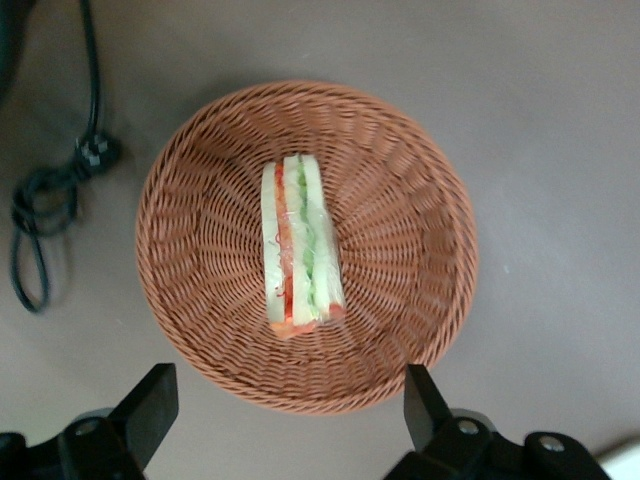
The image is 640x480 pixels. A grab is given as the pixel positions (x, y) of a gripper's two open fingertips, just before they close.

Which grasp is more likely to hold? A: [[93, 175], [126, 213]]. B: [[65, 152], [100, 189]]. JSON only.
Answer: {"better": "B", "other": "finger_hits_object"}

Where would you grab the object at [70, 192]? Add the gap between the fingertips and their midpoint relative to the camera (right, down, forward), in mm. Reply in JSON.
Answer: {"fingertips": [[61, 157], [89, 190]], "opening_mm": 42, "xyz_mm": [-247, -71, 385]}

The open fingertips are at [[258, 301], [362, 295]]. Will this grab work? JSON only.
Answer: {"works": true}

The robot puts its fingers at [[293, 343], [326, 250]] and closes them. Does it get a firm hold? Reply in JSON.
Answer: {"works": false, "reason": "slips"}

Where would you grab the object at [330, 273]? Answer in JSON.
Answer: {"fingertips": [[252, 303], [367, 279]]}

